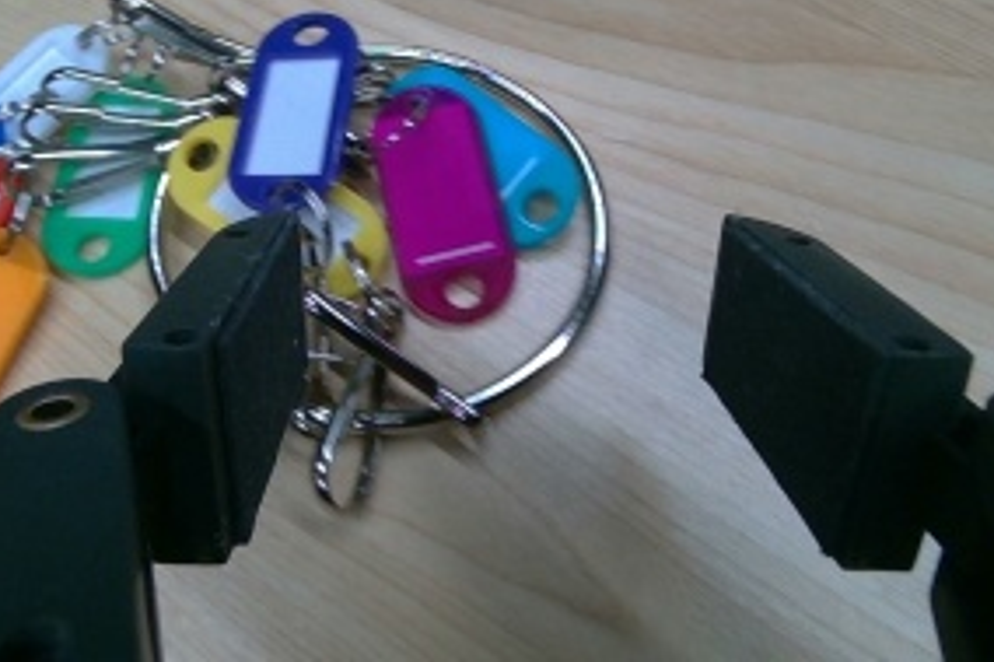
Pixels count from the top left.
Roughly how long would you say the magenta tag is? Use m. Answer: 0.046 m
